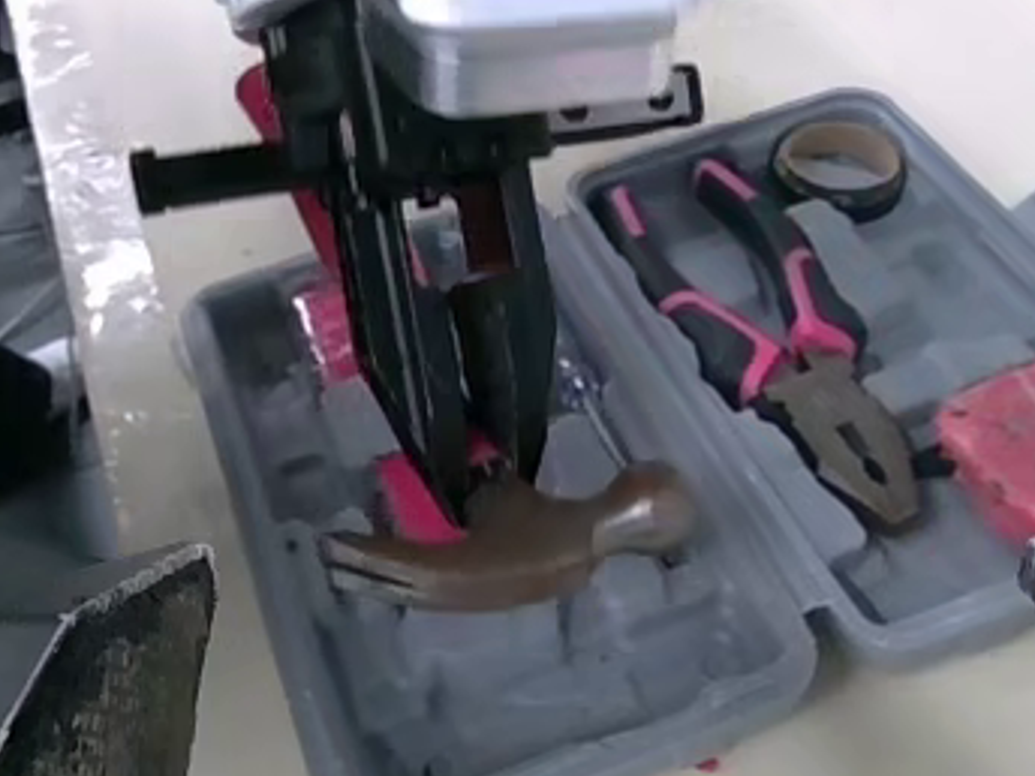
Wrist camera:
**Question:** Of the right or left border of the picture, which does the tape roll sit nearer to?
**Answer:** Right.

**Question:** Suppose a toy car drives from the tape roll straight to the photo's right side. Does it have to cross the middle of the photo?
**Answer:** No.

